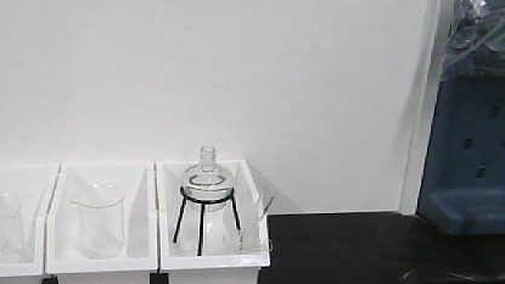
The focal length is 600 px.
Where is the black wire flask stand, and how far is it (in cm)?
(201, 221), 103.2 cm
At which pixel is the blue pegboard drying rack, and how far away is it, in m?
(473, 185), 1.057 m
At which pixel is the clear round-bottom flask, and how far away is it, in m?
(206, 187), 0.902 m
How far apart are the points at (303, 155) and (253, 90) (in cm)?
14.6
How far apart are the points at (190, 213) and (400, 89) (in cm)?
41.2
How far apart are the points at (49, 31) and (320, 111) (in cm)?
45.6
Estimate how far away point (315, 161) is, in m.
1.035
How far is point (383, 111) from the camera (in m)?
1.013
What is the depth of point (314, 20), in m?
0.944
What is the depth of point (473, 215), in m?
0.990
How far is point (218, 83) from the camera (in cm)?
97.2
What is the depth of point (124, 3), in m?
0.909
